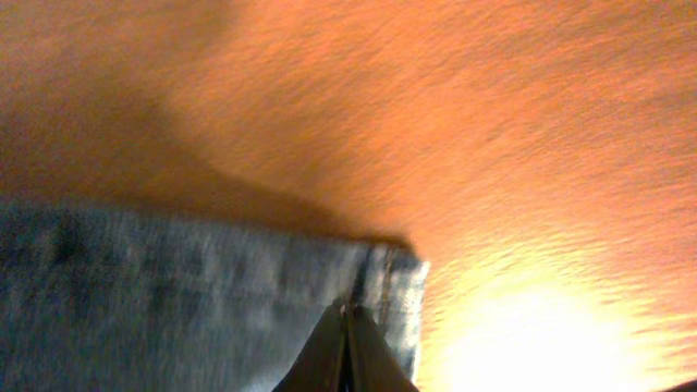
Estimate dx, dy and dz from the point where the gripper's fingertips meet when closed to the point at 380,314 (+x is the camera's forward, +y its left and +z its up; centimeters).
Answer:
(0.5, -1.0, 0.1)

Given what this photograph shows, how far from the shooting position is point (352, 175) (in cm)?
10.2

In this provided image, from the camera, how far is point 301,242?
102mm

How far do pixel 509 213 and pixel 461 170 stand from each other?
19mm

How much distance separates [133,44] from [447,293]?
0.118 metres

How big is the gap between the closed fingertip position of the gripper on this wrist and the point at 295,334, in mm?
17

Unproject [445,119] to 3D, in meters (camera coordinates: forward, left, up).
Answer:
(0.101, -0.029, 0.022)

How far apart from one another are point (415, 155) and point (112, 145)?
0.295ft

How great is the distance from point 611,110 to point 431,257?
6.6cm

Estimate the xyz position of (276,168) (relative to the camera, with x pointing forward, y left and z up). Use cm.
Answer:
(10.3, 2.0, 0.8)

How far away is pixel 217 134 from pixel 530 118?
9.1cm

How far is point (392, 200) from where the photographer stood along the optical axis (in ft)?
0.335

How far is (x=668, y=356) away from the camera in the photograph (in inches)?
3.93

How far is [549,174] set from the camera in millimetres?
100

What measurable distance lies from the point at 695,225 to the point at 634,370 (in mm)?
45

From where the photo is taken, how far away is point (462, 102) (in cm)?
10.1

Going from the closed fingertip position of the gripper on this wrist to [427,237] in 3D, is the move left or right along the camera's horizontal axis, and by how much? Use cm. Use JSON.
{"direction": "right", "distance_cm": 2.4}

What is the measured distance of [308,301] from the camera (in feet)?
0.333

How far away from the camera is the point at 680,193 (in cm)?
10.0

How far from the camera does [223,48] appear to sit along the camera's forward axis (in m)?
0.104

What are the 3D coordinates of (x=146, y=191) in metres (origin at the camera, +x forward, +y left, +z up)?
(0.105, 0.059, 0.001)
